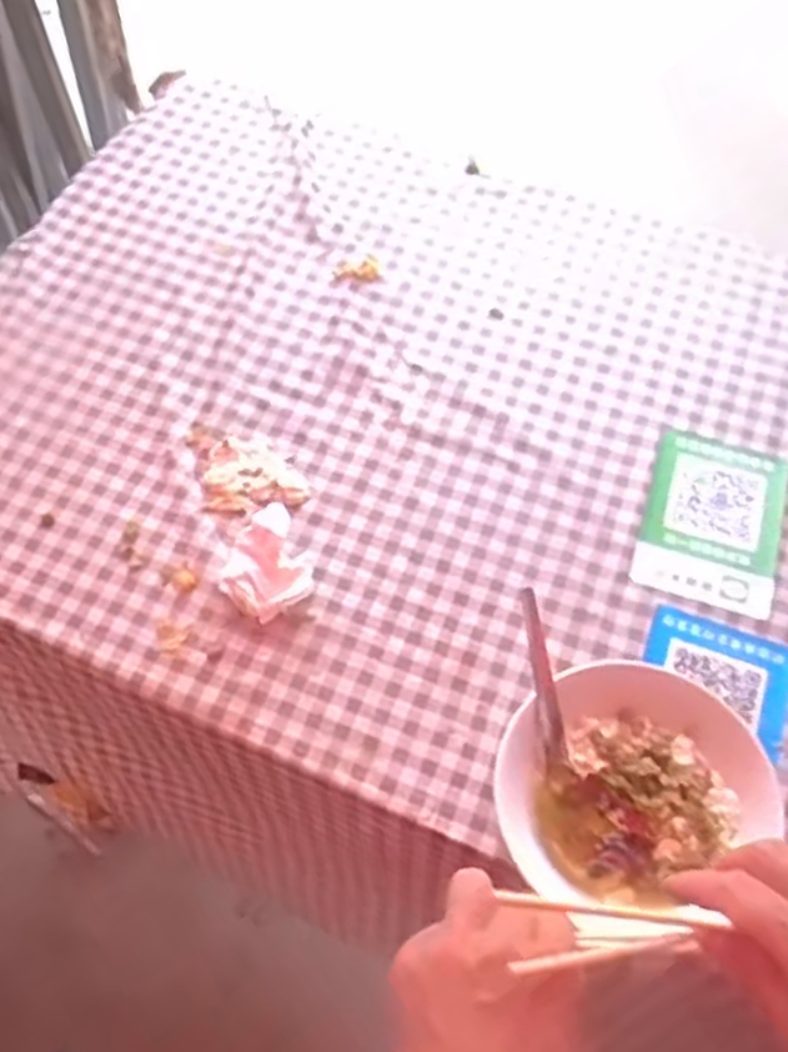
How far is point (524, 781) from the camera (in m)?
0.55
